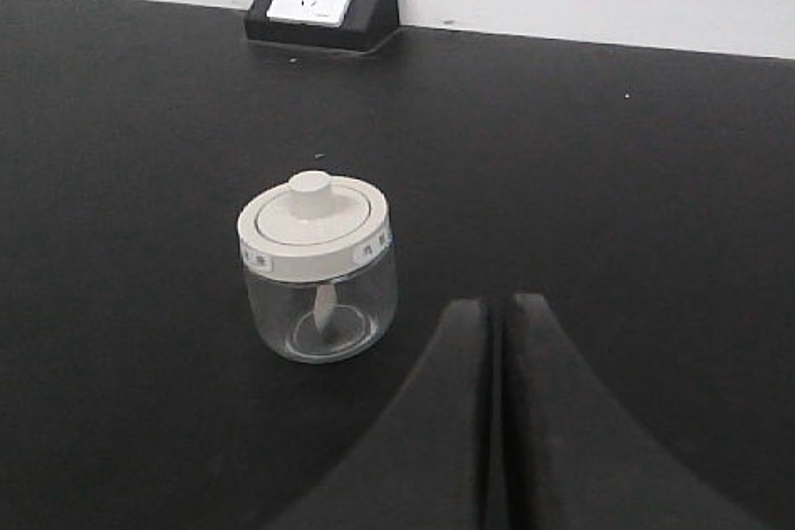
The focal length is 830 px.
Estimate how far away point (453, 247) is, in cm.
56.3
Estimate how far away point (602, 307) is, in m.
0.50
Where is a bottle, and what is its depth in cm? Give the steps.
Pixel: (316, 237)
Endpoints: (305, 171), (333, 360)
Size in pixels = √((333 - 305)² + (360 - 171)²) = 191 px
Actual size ≈ 10.5 cm
Distance from the camera = focal length · actual size / size in pixels = 830 · 10.5 / 191 = 45.6 cm
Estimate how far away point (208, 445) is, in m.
0.42
